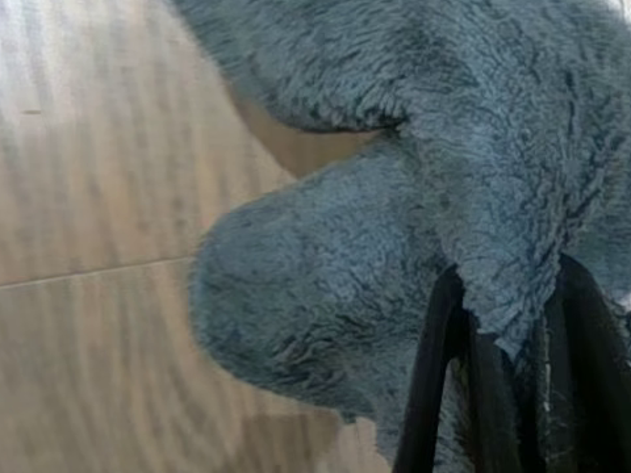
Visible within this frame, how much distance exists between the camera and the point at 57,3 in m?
0.276

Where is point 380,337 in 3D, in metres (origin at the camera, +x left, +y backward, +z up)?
(-0.012, -0.158, -0.019)

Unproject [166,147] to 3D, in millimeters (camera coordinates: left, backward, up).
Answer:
(47, -278, 28)

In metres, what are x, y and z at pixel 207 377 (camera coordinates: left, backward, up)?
(0.036, -0.284, -0.047)

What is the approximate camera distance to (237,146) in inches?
10.90

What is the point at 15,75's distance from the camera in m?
0.279

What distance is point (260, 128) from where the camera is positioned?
0.276 m

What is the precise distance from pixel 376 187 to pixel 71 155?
15.2 cm

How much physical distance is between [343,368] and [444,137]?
0.050 m

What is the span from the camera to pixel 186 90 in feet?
0.906

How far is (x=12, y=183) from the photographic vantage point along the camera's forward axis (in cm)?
28.2

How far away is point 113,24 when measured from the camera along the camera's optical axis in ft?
0.905

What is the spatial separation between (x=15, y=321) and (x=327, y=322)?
160 mm

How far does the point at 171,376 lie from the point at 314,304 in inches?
5.39

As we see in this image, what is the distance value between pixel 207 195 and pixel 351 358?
12.9 centimetres

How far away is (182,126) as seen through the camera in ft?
0.909

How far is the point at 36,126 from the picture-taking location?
0.918 feet
